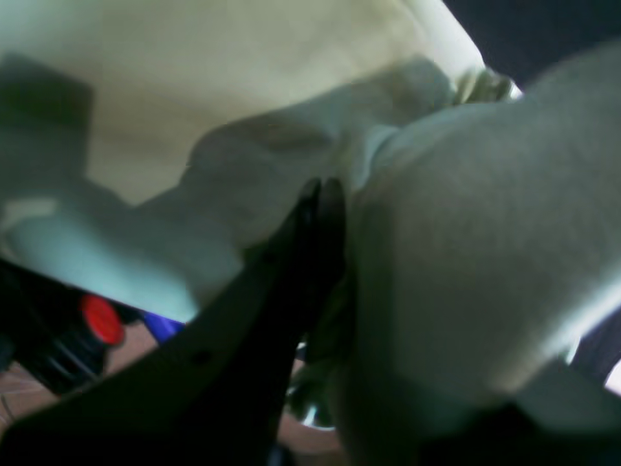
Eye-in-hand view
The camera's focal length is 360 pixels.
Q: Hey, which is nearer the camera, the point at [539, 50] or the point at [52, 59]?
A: the point at [52, 59]
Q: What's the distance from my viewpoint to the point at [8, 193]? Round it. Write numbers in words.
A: fifteen centimetres
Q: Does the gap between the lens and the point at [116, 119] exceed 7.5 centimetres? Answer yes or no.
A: yes
